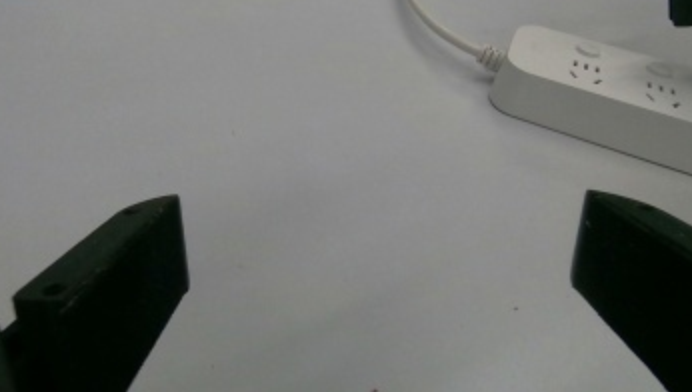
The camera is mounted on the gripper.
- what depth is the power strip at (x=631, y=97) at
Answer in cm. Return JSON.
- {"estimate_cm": 23.7}
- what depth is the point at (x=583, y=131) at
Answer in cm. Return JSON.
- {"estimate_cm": 25.1}
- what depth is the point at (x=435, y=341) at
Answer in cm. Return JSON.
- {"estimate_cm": 16.2}
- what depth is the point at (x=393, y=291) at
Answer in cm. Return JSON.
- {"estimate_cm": 17.4}
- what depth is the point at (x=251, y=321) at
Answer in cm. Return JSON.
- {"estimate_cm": 15.9}
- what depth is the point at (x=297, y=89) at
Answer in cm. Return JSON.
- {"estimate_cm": 25.7}
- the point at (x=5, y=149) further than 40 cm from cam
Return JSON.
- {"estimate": false}
